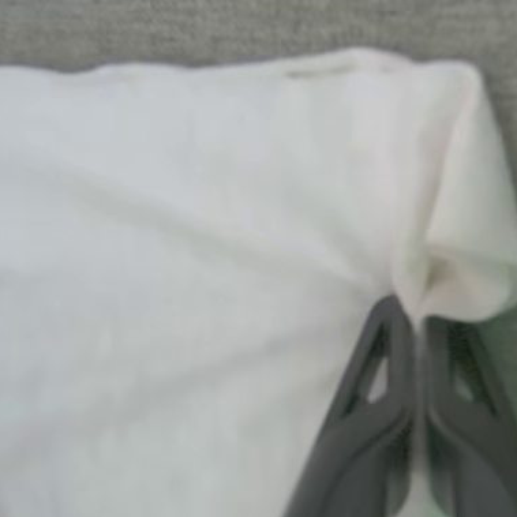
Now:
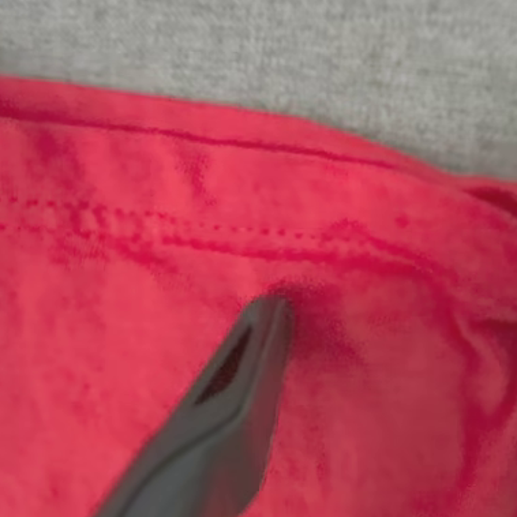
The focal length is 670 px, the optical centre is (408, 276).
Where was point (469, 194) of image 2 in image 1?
moved
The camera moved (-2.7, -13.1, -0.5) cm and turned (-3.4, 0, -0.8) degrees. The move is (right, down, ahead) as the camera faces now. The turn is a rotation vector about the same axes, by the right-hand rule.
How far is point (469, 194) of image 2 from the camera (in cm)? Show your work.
Match in image 1: it moved, so can't triangulate
Depth by eye: about 9.0 cm
